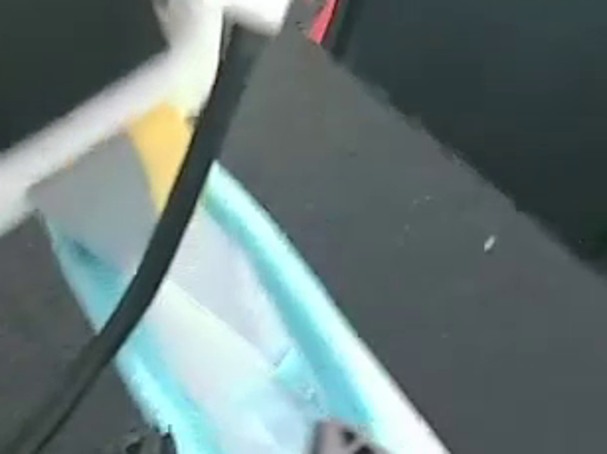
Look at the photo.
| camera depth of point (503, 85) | 757mm. |
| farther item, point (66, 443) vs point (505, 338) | Point (505, 338). |
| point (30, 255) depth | 355mm. |
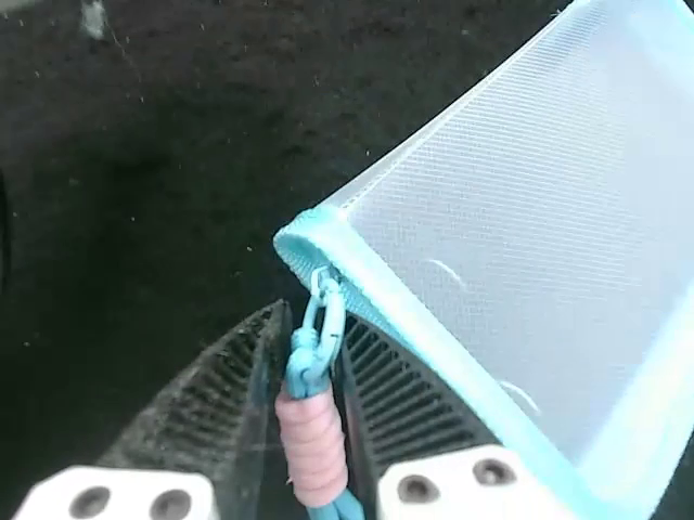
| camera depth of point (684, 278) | 216mm. |
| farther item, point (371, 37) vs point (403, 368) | Point (371, 37). |
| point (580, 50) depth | 245mm. |
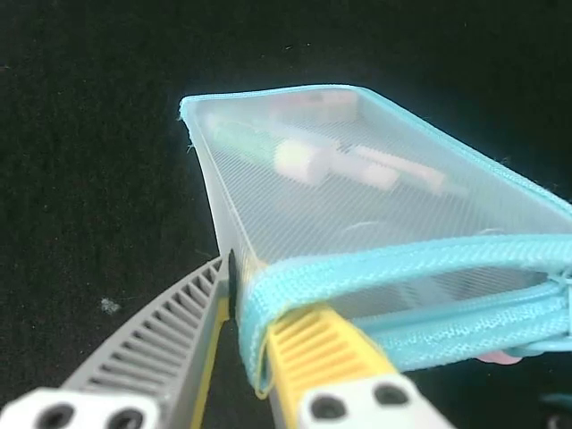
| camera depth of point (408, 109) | 308mm. |
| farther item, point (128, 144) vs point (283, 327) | Point (128, 144). |
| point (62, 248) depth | 283mm. |
